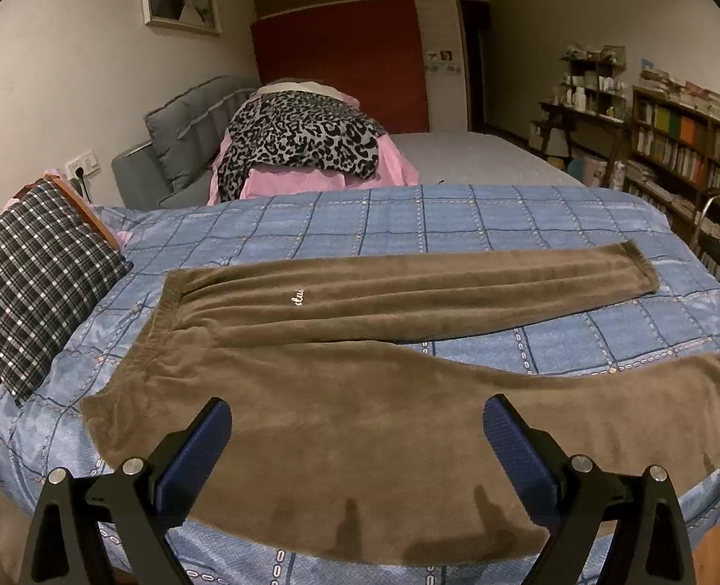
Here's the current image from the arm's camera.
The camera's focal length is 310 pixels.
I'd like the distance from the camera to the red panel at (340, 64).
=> approximately 282 centimeters
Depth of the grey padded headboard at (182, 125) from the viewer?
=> approximately 114 centimeters
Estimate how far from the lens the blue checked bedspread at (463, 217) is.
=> approximately 67 centimeters
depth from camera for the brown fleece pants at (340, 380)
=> approximately 35 centimeters
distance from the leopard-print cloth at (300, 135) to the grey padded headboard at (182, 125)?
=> approximately 63 centimeters
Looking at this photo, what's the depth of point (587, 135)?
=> approximately 234 centimeters
